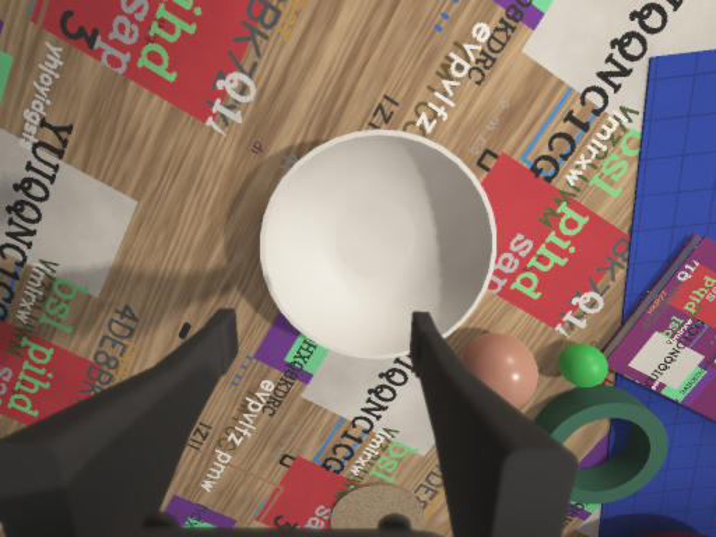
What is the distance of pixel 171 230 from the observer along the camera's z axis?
0.287 meters

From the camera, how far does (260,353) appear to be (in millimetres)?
319

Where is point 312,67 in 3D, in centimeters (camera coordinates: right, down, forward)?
(-3.0, -13.2, 25.5)

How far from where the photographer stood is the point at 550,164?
0.275 m

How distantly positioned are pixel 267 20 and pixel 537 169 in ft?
0.679

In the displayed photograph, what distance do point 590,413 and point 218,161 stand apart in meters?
0.343

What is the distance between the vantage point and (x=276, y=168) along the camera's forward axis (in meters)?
0.274

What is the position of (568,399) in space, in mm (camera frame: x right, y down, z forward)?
(176, 109, 324)

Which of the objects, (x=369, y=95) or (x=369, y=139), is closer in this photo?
(x=369, y=139)

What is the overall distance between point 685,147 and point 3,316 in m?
0.525

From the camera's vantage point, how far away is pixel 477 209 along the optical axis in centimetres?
24.7

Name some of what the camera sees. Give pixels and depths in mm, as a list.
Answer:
- ball [502, 365]: 267 mm
- bowl [376, 242]: 287 mm
- coaster [374, 505]: 364 mm

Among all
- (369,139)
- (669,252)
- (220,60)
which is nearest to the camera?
(369,139)

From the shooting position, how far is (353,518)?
0.369 m

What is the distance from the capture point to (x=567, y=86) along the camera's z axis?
26.0 centimetres

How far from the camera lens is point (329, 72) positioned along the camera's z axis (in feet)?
0.839

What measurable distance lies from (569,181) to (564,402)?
181 millimetres

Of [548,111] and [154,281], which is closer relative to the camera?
[548,111]
